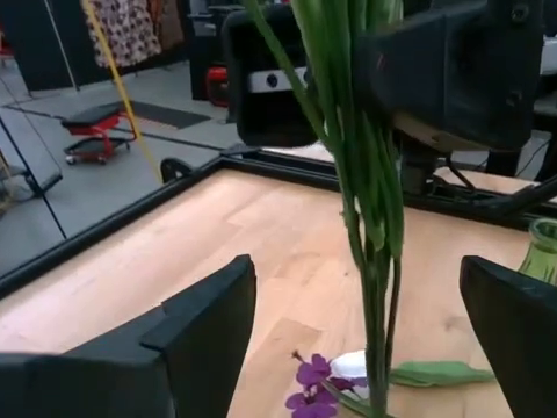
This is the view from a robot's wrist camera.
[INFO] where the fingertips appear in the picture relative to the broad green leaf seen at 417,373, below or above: above
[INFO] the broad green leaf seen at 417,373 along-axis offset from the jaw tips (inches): 6
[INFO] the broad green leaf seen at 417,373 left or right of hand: right
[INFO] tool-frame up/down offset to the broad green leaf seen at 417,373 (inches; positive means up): -7
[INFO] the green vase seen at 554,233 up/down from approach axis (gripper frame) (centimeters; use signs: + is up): -7
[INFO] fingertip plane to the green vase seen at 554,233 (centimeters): 19
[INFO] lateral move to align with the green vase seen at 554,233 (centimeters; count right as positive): 18
